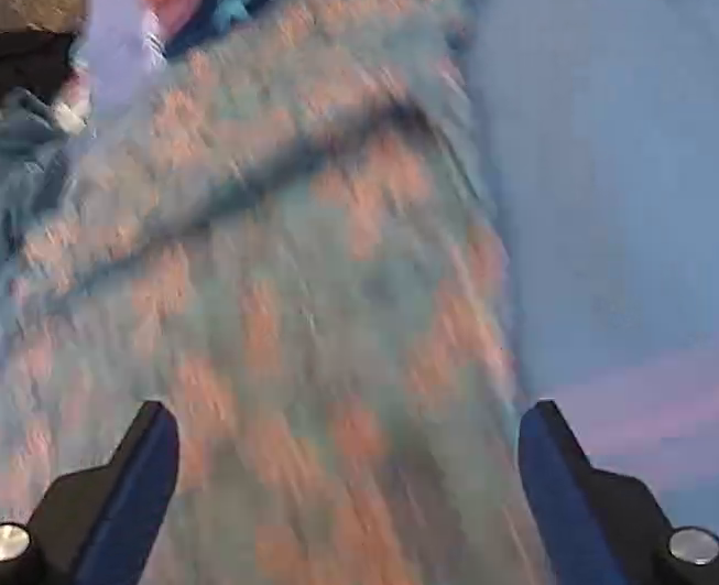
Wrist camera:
At which pixel can you see any garment, and how far away, in centimetres? Don't guess: give N/A if it isn't shown.
(290, 421), 24.6 centimetres

